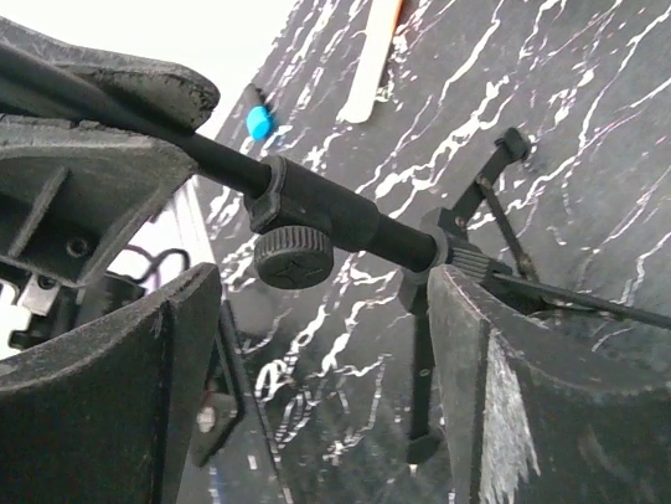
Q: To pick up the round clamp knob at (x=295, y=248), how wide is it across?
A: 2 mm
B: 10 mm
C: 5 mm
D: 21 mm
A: D: 21 mm
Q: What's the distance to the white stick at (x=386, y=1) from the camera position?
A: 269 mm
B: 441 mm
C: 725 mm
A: B: 441 mm
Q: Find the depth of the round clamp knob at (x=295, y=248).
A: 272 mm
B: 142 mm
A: B: 142 mm
